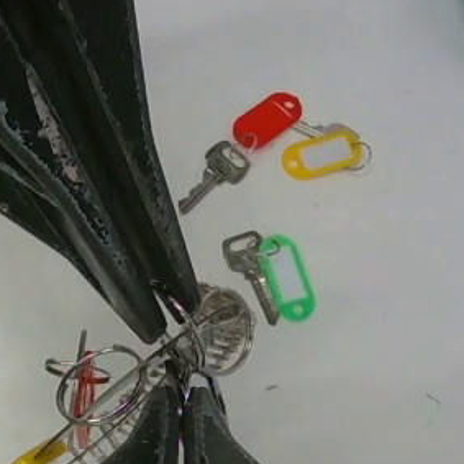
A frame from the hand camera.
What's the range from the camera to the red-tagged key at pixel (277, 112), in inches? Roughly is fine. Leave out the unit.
14
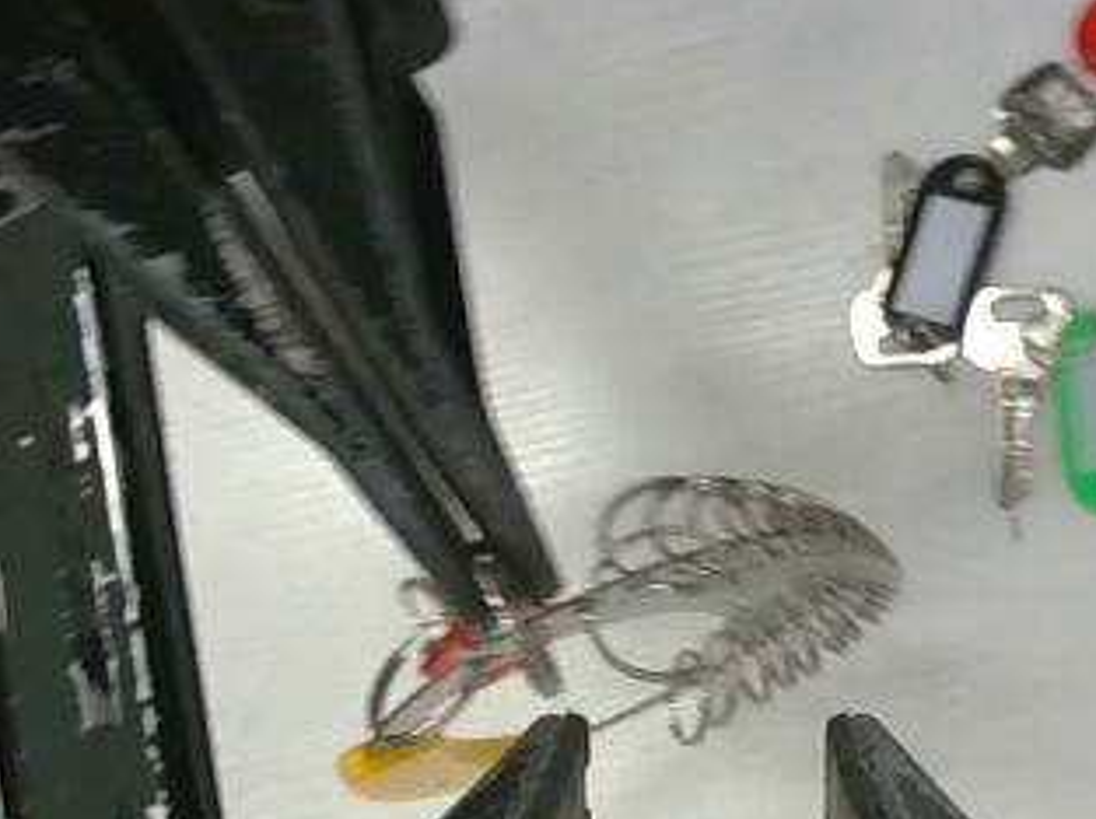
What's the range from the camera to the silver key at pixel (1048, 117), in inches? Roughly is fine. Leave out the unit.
13
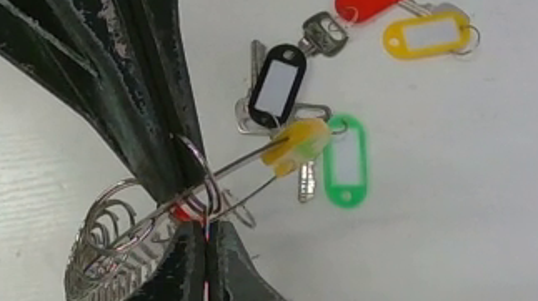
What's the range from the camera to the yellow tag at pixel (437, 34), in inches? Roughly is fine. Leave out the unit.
14
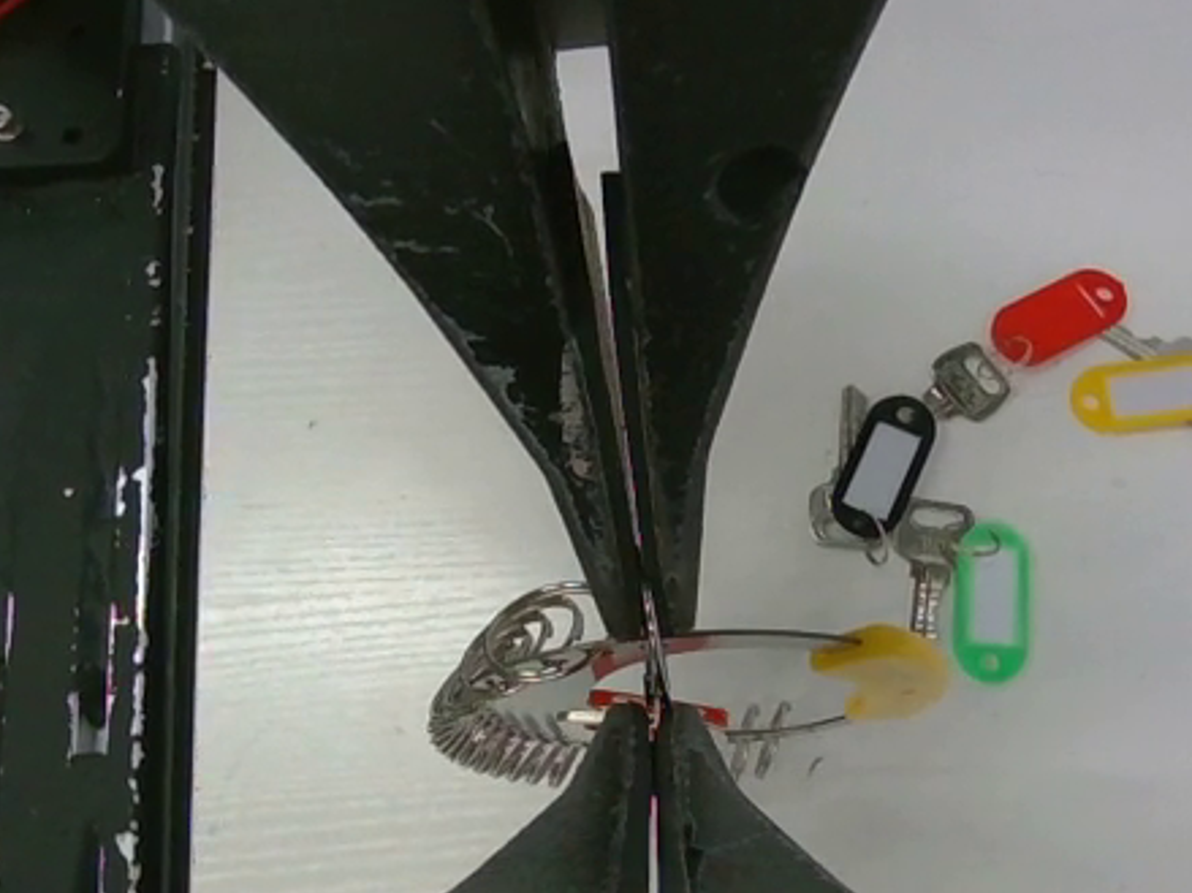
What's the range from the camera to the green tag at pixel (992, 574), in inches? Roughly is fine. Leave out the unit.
13
